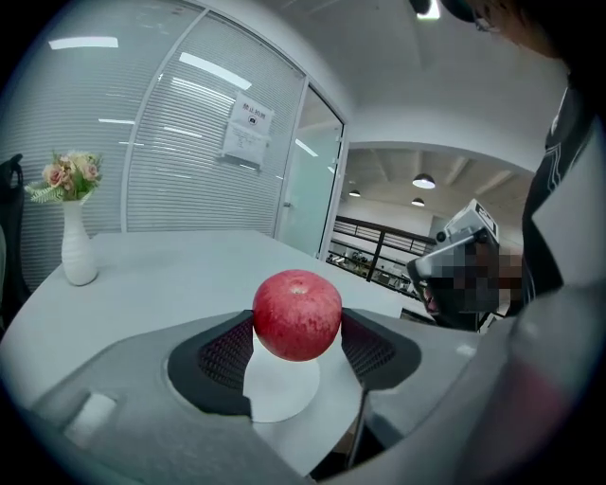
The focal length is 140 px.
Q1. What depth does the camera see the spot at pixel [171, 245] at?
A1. about 19.0 in

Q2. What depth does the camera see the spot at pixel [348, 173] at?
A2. about 195.3 in

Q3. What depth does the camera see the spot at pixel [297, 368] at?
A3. about 6.7 in

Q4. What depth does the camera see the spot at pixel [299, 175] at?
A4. about 60.8 in

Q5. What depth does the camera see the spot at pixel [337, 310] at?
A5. about 3.5 in

